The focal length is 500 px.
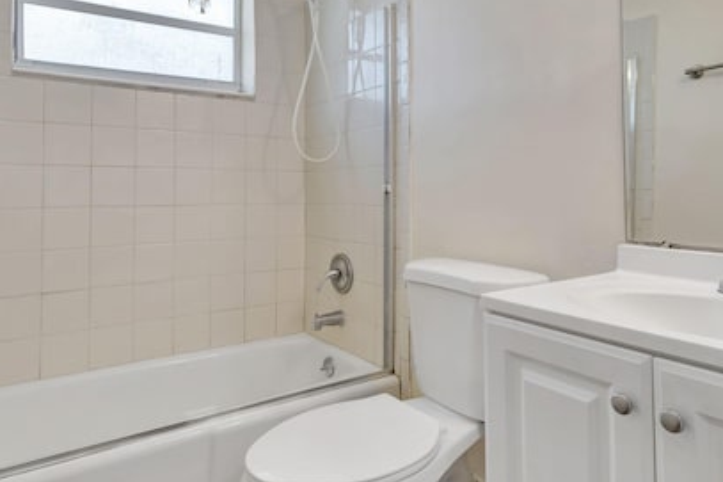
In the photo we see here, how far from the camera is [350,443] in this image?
1.29 metres

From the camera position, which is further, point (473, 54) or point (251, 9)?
point (251, 9)

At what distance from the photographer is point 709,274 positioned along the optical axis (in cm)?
107

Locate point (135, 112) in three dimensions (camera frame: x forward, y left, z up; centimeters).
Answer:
(204, 92, 53)

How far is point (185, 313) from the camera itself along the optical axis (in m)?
2.23

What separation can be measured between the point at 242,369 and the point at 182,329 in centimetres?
31

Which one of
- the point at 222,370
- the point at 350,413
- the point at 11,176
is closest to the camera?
the point at 350,413

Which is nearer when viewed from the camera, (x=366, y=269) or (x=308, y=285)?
(x=366, y=269)

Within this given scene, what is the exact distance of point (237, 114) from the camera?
2.27 metres

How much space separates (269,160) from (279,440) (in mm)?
1405

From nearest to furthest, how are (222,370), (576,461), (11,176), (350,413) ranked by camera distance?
(576,461), (350,413), (11,176), (222,370)

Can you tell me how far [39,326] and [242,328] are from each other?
79 cm

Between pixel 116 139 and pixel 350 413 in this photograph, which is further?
pixel 116 139

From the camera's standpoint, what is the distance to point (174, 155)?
2.14 meters

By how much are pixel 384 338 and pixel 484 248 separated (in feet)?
1.94

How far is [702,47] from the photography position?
1064 millimetres

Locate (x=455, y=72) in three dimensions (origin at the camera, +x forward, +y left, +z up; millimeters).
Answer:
(1628, -314, 564)

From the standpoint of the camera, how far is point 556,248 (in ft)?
4.50

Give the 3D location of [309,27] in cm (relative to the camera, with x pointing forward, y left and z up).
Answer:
(240, 25, 105)

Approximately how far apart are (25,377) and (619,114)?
2.16 metres

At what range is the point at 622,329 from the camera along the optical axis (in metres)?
0.78

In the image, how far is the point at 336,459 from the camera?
1.22 meters

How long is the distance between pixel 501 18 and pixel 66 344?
1.95 meters
